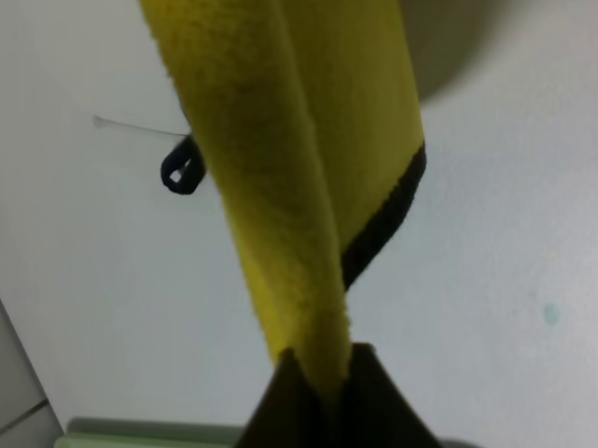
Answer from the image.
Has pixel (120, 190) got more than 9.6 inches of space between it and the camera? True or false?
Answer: True
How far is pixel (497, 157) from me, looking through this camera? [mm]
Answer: 259 millimeters
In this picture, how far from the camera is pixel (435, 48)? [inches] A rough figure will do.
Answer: 10 inches
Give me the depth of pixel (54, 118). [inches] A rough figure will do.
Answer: 16 inches
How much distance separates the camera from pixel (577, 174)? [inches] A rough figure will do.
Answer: 10 inches
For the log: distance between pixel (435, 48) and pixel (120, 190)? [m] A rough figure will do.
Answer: 0.22 meters
